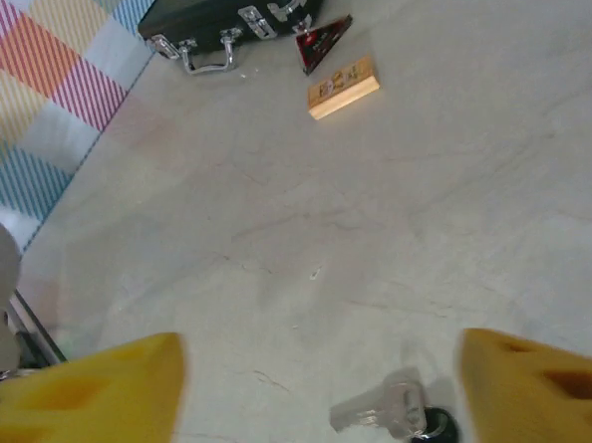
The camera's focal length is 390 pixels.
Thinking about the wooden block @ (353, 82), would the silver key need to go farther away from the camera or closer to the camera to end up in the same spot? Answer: farther
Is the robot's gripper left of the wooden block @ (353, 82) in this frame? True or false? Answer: true
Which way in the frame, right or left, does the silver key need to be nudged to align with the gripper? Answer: left
